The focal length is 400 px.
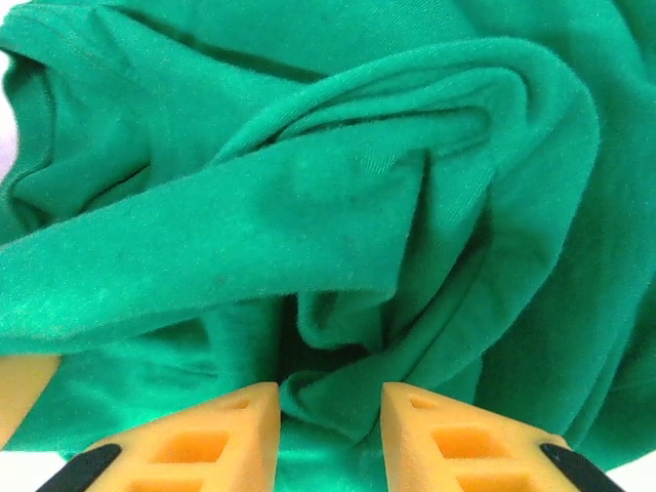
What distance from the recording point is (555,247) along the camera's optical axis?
9.8 cm

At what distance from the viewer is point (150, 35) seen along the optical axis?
16.1 centimetres

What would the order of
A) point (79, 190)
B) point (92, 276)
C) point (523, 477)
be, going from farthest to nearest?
point (79, 190) > point (92, 276) > point (523, 477)

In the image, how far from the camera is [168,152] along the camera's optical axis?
178 mm

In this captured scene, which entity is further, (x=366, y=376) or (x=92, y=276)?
(x=366, y=376)

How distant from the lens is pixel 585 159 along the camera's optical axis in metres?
0.092

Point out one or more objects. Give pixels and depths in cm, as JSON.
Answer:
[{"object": "shirt", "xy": [338, 395], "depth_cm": 10.6}]

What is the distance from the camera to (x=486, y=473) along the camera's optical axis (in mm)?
58

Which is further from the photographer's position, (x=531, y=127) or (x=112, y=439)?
(x=531, y=127)

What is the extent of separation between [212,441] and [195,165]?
0.398ft

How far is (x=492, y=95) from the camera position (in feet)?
0.289

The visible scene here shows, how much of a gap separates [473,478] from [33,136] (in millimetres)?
257

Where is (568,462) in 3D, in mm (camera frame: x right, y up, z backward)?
(35, -31, -59)

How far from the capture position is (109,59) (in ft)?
0.581

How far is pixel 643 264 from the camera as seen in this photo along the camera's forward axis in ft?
0.345

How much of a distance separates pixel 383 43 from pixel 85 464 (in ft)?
0.402

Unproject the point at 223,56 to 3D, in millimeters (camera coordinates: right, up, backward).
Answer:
(-38, 71, -147)
